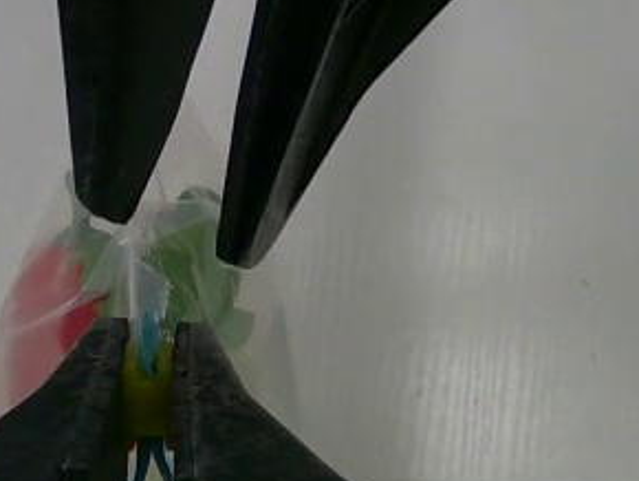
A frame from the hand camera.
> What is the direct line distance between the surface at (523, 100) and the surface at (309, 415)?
7.0 in.
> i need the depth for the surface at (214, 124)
15.0 in.
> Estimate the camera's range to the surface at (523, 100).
16.2 in.
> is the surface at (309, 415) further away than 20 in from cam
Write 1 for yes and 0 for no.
0
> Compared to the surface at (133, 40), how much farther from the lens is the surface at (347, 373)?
9.5 in.
